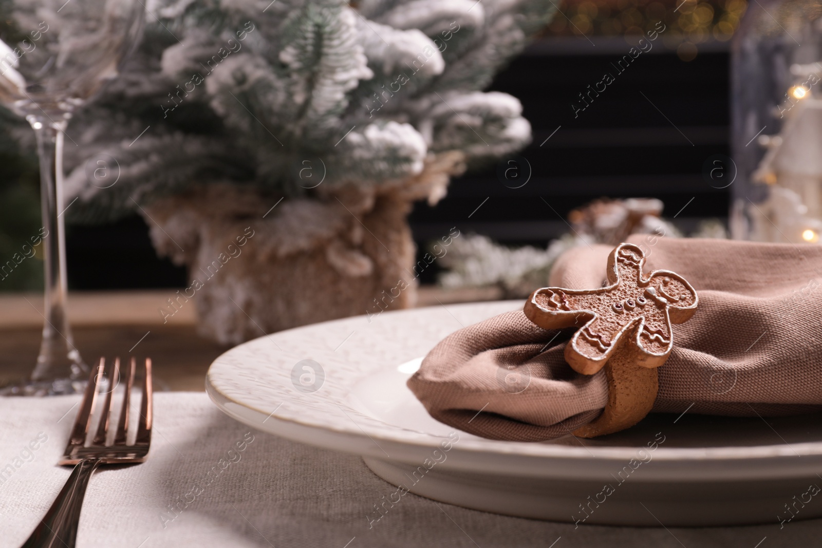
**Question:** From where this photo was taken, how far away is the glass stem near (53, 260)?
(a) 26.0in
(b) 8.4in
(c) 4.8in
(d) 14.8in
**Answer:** (d) 14.8in

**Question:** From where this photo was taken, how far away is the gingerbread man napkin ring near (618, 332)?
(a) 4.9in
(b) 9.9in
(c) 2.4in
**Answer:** (b) 9.9in

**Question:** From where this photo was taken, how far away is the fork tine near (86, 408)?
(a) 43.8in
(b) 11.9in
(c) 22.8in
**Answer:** (b) 11.9in

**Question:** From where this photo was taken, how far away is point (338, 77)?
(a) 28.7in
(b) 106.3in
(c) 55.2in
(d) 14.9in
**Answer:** (d) 14.9in

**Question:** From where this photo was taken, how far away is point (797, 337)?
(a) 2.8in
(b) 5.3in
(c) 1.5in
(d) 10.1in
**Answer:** (d) 10.1in

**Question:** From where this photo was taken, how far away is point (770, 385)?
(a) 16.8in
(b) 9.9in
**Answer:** (b) 9.9in

